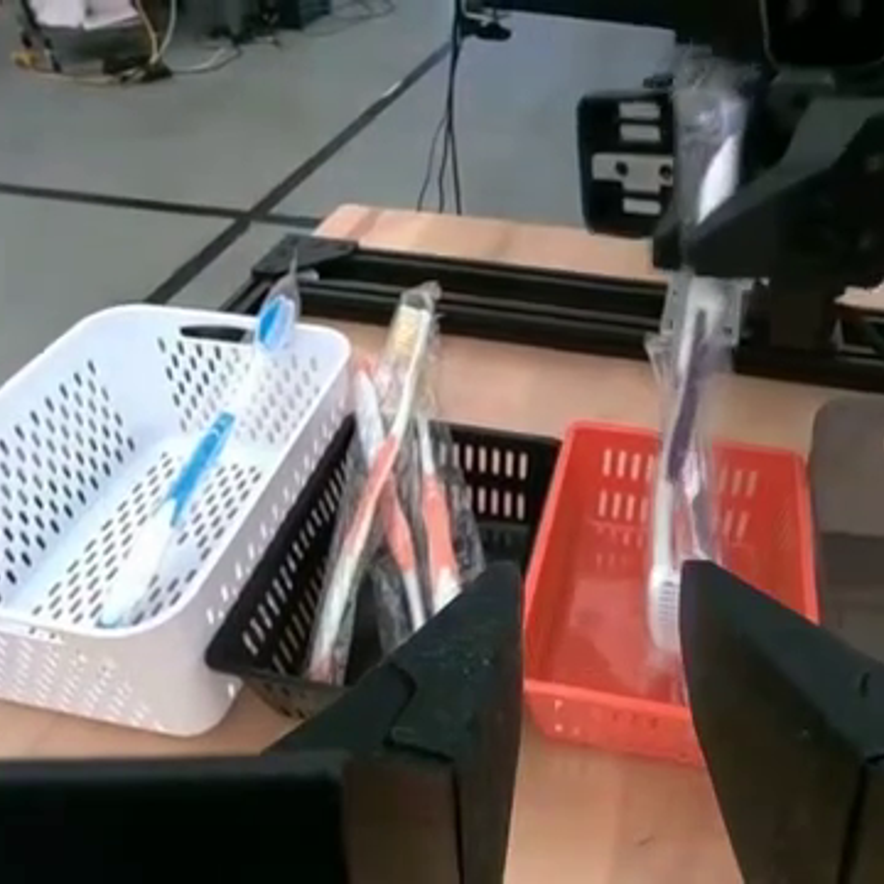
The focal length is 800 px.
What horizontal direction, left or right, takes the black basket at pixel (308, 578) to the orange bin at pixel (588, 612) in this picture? Right.
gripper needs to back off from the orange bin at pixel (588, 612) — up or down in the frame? Up.
